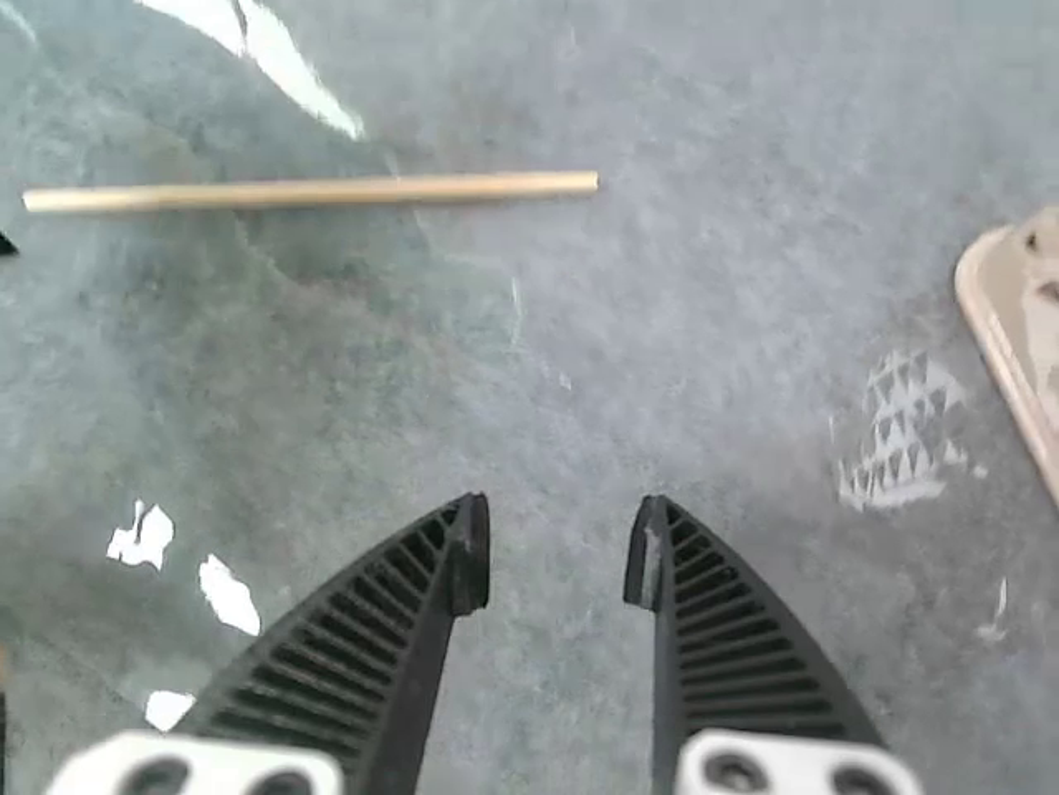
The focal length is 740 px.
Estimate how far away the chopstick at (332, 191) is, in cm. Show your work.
Real span ~ 19.9 cm
Opposite edges: (24, 202), (598, 183)
Span in pixels = sqrt((598 - 24)**2 + (202 - 183)**2) = 574 px
Distance from the camera = focal length * real span / span in pixels = 740 * 19.9 / 574 = 25.7 cm
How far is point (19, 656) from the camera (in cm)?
22.6
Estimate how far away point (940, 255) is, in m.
0.258
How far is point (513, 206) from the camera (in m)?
0.260
